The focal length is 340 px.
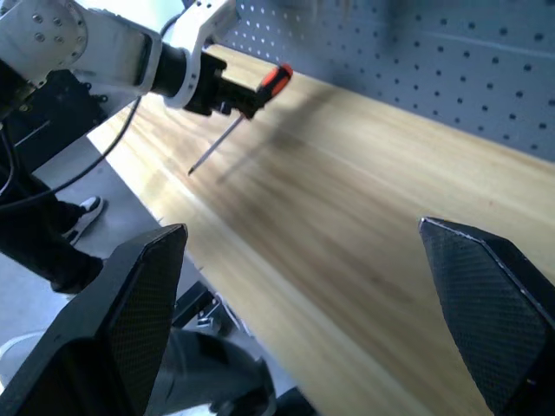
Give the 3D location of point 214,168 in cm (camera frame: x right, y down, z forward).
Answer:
(-7.9, -5.3, 45.7)

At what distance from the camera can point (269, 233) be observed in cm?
36.9

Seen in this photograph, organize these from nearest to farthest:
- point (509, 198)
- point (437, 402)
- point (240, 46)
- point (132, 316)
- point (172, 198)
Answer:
point (132, 316), point (437, 402), point (509, 198), point (172, 198), point (240, 46)

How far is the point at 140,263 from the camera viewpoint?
71 millimetres

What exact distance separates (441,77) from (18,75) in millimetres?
384

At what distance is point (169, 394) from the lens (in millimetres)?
382

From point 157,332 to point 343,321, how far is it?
0.787ft

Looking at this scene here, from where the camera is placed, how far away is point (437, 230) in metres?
0.09

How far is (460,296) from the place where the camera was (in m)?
0.08

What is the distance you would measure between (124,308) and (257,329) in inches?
10.48

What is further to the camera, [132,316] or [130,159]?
[130,159]

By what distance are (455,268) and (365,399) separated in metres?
0.21

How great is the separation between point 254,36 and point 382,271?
459 mm

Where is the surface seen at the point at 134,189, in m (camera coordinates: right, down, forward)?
(-0.197, -0.026, 0.482)

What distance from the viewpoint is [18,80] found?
0.846 feet

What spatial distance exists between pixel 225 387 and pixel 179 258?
44.0 cm

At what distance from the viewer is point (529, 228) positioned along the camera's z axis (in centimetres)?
28.6

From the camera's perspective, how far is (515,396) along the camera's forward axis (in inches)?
2.53

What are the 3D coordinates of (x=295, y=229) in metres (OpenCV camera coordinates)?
(0.023, 0.023, 0.361)

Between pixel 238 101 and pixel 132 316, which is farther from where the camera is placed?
pixel 238 101

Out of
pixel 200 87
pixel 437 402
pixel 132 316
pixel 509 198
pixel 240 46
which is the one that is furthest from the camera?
pixel 240 46

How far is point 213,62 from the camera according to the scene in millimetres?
371

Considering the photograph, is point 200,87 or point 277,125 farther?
point 277,125
